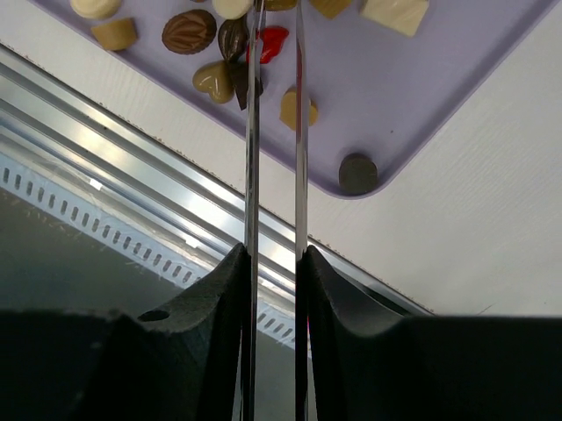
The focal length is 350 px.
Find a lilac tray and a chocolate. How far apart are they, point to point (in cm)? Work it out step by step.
Lilac tray: at (385, 88), depth ≈ 22.8 cm
Chocolate: at (190, 31), depth ≈ 21.4 cm
Gap across the image ≈ 13.0 cm
Depth gap = 22.8 - 21.4 = 1.4 cm
Straight-line distance = √(gap across the image² + depth gap²) = √(13.0² + 1.4²) = 13.1 cm
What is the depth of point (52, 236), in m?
0.338
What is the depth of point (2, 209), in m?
0.330
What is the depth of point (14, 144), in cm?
29.3
